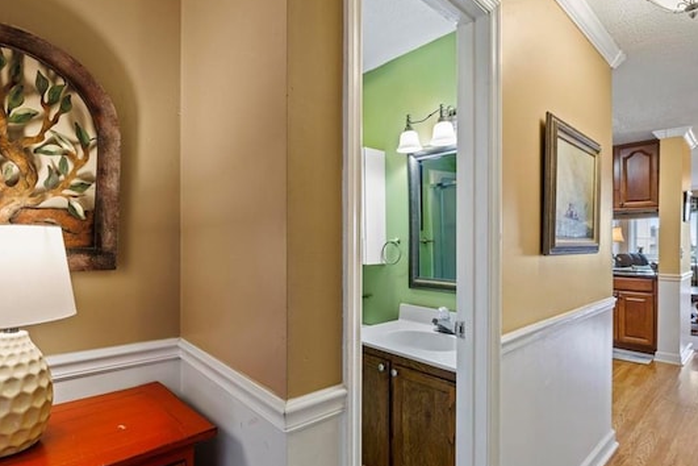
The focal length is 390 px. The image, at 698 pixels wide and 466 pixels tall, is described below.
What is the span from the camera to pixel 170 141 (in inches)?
53.0

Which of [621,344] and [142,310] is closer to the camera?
[142,310]

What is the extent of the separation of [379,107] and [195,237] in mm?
1825

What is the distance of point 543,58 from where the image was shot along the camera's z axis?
1.82 meters

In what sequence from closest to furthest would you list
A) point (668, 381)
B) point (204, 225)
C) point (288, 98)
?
point (288, 98) < point (204, 225) < point (668, 381)

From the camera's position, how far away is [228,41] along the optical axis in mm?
1077

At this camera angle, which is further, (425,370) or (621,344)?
(621,344)

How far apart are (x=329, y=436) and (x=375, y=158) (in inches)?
75.6

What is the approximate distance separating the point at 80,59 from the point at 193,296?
80 centimetres

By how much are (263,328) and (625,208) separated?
515 cm

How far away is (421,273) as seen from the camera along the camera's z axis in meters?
2.42

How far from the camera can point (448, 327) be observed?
2142 mm

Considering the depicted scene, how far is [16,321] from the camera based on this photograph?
31.5 inches

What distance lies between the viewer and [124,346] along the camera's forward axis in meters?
1.22

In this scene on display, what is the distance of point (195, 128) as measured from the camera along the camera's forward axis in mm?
1264

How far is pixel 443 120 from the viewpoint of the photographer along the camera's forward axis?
227 cm

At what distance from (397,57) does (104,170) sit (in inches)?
77.1

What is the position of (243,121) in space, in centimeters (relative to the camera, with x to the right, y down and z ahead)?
(-27, -28, 99)

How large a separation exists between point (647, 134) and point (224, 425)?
17.1 feet

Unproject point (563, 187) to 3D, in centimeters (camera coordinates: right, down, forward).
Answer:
(101, -21, 188)

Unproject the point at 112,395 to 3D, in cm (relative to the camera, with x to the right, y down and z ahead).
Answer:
(-73, 50, 116)

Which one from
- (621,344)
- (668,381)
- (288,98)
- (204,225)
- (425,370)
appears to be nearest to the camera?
(288,98)

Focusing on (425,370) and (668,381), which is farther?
(668,381)
